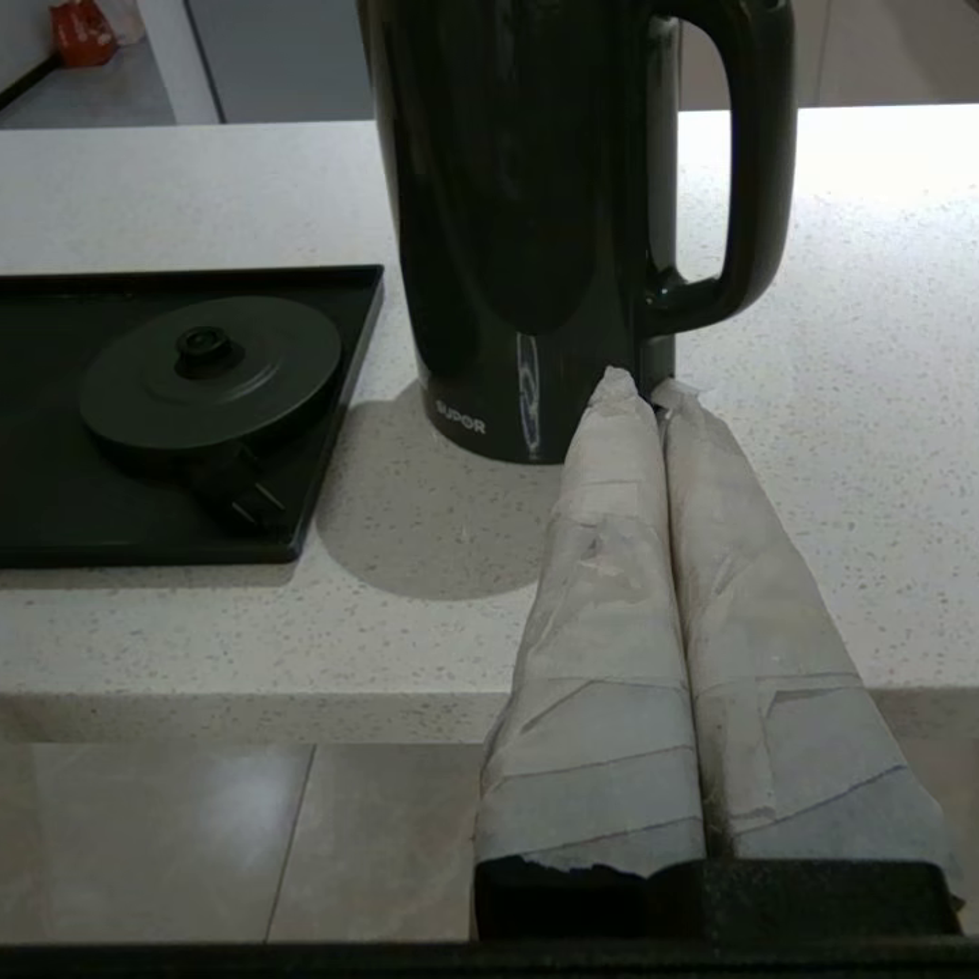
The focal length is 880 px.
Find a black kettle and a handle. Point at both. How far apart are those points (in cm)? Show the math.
Black kettle: at (522, 83), depth ~ 30.9 cm
Handle: at (764, 63), depth ~ 29.0 cm
Difference in the image plane ~ 8.2 cm
Depth difference = 30.9 - 29.0 = 1.9 cm
Distance = sqrt(difference in the image plane**2 + depth difference**2) = sqrt(8.2**2 + 1.9**2) = 8.4 cm
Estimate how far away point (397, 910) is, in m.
1.12
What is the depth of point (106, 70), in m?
3.49
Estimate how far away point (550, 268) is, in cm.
36.1
